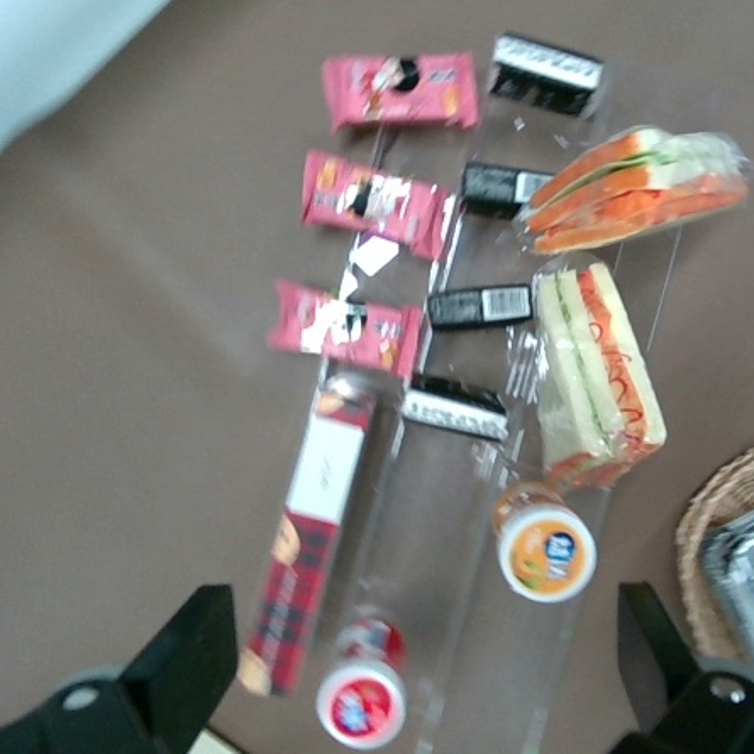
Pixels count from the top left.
To carry the red-lidded cup at column 360, row 704 over to the orange-lidded cup at column 546, row 541, should the arm head toward the right side of the frame?
yes
If someone meant to list the orange-lidded cup at column 546, row 541 and the red-lidded cup at column 360, row 704 from right to left but mistakenly went left to right, which would they name first, the orange-lidded cup at column 546, row 541 or the red-lidded cup at column 360, row 704?
the red-lidded cup
In image coordinates where y increases downward, which object has the smaller y value: the orange-lidded cup at column 546, row 541 or the red-lidded cup at column 360, row 704?
the orange-lidded cup
